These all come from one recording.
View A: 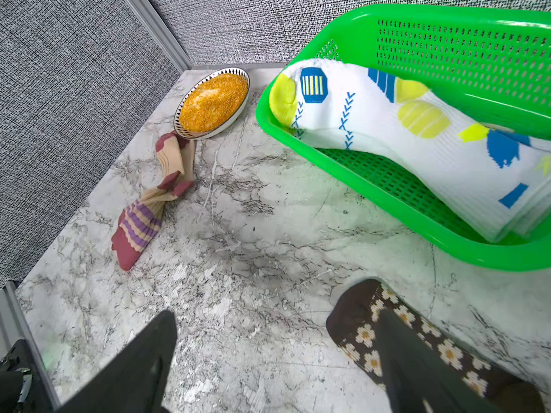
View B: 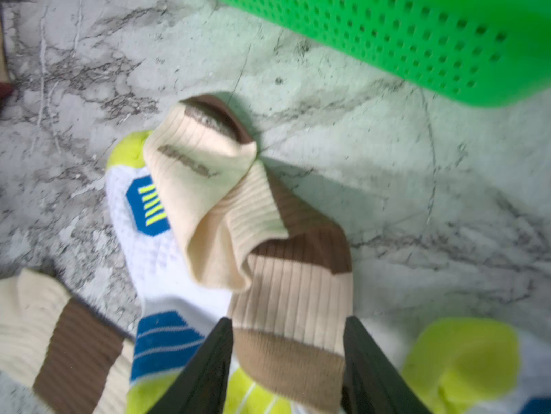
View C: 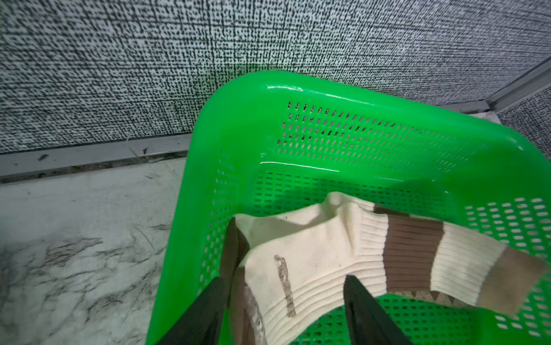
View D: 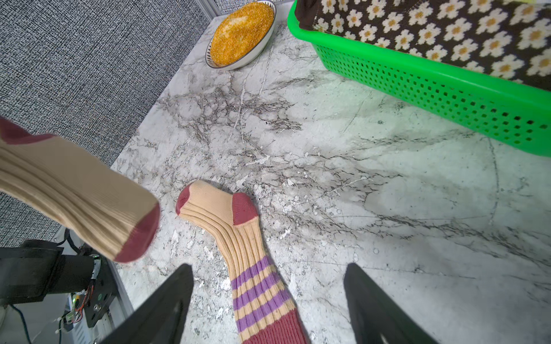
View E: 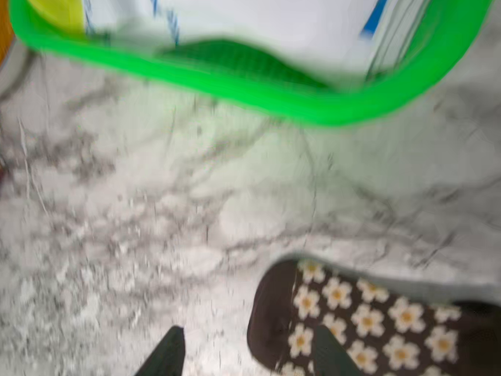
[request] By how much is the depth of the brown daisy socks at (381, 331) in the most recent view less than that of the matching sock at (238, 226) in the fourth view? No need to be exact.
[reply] 10 cm
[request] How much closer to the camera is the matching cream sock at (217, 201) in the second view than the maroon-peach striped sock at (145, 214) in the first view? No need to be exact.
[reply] 32 cm
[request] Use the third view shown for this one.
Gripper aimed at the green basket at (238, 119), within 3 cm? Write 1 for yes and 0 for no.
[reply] 0
